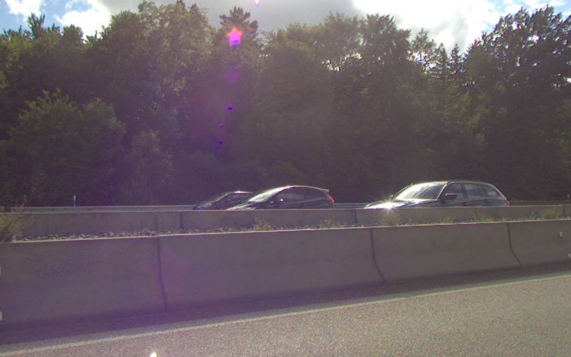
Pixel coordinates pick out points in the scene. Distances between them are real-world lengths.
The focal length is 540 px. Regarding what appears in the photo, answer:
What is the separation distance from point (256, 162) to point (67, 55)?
1894 cm

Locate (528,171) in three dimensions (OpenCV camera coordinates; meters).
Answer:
(30.99, -0.92, 75.14)

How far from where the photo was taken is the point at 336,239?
7941mm

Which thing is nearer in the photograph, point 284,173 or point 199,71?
point 284,173

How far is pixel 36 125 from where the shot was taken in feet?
102

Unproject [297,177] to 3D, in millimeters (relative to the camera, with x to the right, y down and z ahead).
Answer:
(836, -73, 43652)

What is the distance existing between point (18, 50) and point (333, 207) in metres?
42.2

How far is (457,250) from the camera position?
31.5 ft

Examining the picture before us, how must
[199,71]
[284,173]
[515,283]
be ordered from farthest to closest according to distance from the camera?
[199,71]
[284,173]
[515,283]

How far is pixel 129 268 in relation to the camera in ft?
19.8

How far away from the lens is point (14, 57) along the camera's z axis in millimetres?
41478

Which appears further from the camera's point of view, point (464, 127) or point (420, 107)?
point (464, 127)

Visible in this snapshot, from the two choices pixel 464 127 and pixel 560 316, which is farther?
pixel 464 127

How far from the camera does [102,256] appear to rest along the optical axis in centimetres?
575

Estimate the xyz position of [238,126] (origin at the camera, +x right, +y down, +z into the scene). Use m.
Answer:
(-4.27, -4.39, 47.50)

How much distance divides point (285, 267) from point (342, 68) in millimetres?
53661

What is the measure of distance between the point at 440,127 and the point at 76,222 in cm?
6893

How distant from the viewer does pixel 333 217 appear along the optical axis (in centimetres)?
970

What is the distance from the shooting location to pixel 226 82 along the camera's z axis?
49.6m

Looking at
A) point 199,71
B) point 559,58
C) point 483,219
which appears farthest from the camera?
point 559,58

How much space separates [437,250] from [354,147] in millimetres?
46696

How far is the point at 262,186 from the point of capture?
41.8m

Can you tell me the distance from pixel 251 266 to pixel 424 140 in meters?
69.6
